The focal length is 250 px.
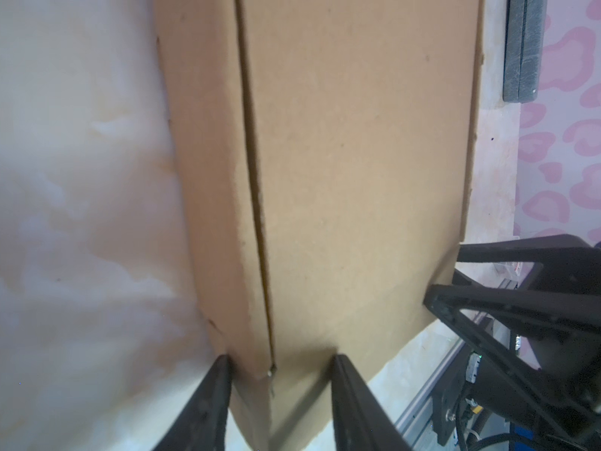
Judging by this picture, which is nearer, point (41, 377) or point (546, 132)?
point (41, 377)

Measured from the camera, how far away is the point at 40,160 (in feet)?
0.23

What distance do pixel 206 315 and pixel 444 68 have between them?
0.15 metres

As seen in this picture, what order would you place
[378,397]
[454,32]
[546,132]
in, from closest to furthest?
[454,32]
[378,397]
[546,132]

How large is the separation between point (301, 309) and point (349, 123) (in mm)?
58

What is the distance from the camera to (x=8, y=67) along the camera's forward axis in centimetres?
6.4

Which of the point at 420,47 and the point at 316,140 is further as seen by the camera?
the point at 420,47

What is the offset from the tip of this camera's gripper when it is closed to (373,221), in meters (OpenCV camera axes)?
(0.036, -0.052, 0.005)

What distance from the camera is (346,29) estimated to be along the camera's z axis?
0.07m

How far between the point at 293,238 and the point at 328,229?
0.047ft

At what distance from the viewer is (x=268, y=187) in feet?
0.21

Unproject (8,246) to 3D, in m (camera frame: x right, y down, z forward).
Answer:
(-0.086, 0.006, 0.067)

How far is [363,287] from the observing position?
10.2cm

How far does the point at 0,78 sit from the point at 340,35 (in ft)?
0.32

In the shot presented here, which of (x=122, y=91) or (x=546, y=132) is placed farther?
(x=546, y=132)

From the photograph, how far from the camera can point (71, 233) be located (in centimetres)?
7.6

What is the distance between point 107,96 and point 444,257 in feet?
0.59

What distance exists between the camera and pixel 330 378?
0.324 ft

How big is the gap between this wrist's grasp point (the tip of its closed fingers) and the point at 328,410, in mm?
32

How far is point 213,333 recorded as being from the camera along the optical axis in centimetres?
10.0

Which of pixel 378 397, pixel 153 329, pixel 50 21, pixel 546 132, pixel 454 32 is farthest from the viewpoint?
pixel 546 132

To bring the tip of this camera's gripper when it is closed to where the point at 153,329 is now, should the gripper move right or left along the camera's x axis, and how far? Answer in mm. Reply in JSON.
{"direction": "left", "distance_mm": 49}

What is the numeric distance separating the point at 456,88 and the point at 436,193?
5.0cm

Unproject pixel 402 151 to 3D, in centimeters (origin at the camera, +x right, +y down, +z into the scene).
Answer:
(4.1, -2.8, 10.6)

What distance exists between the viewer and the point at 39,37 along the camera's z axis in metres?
0.07

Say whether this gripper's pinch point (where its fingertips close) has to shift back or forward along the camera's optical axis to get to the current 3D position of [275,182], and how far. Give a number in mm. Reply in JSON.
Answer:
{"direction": "back", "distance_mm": 27}

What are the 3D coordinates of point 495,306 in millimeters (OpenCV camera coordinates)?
(95, 37, 132)
